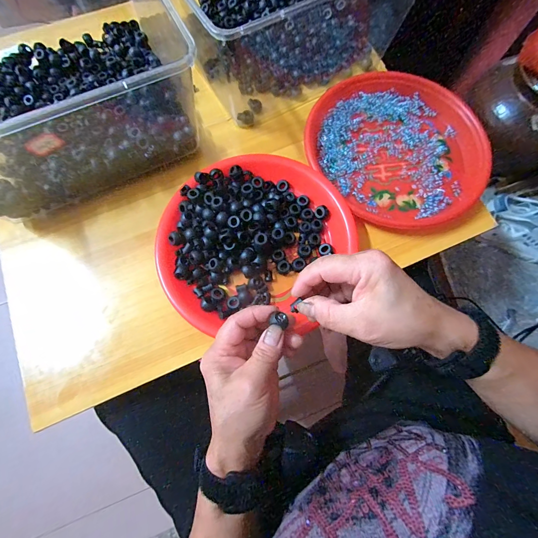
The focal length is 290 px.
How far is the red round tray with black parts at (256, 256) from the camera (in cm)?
34.4
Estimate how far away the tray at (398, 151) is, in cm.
39.2
